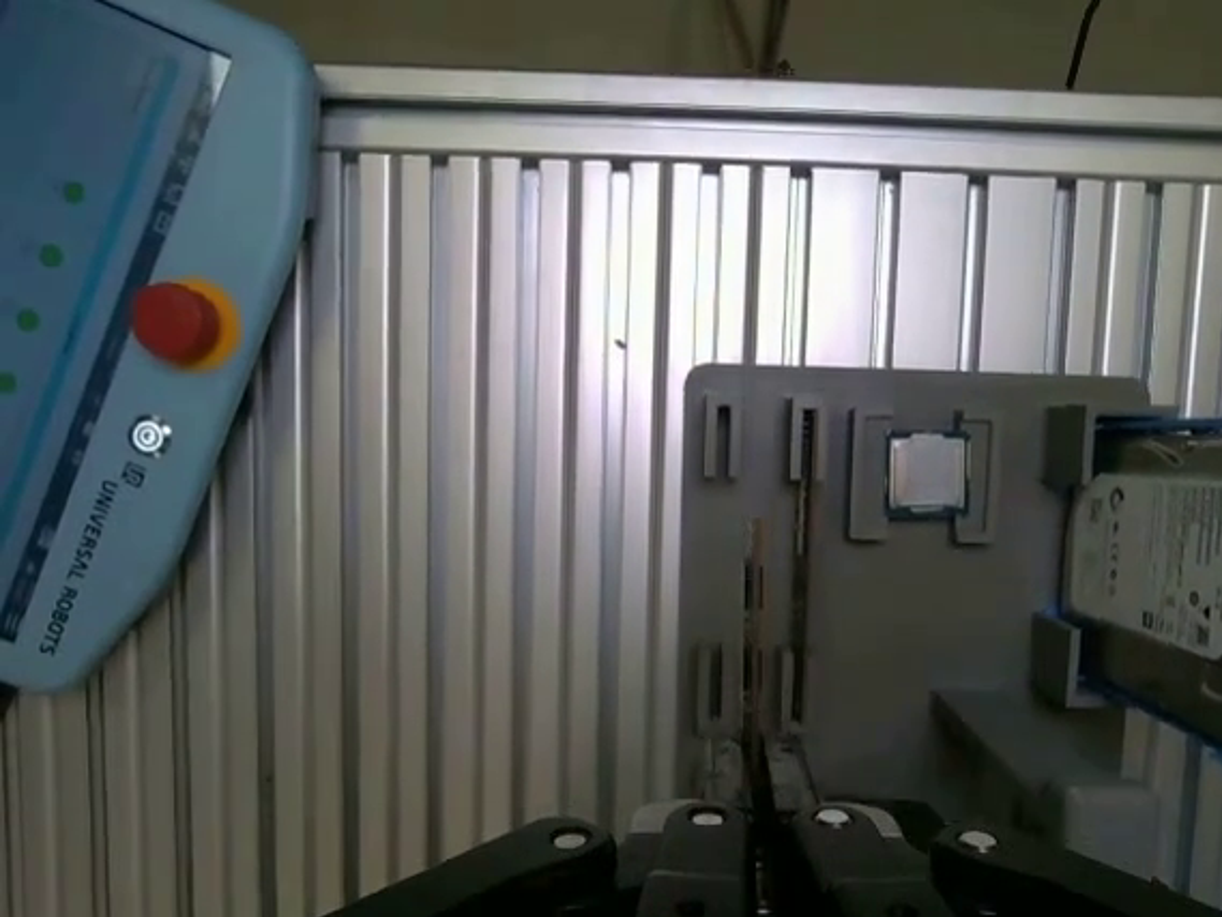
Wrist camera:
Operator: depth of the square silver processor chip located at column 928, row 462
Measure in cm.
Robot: 36.1 cm
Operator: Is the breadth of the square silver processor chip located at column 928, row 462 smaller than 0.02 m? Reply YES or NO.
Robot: NO
